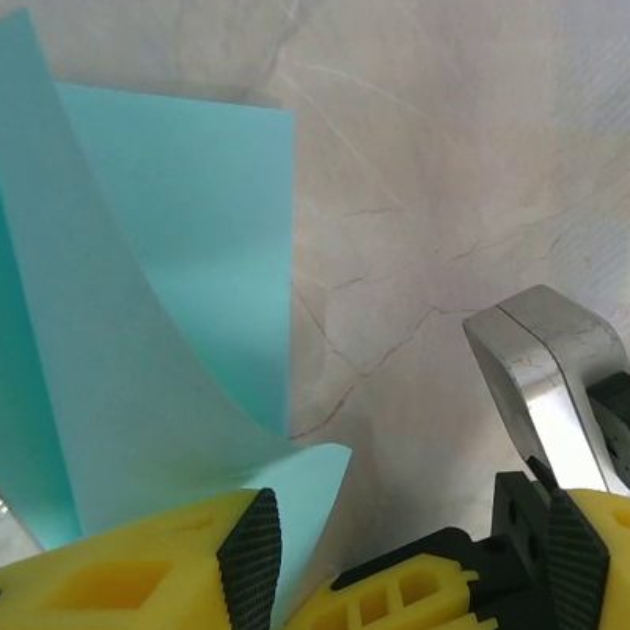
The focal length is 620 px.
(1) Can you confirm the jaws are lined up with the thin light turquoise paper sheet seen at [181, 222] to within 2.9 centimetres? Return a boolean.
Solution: false
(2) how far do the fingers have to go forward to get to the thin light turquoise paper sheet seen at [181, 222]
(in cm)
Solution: 3.6 centimetres
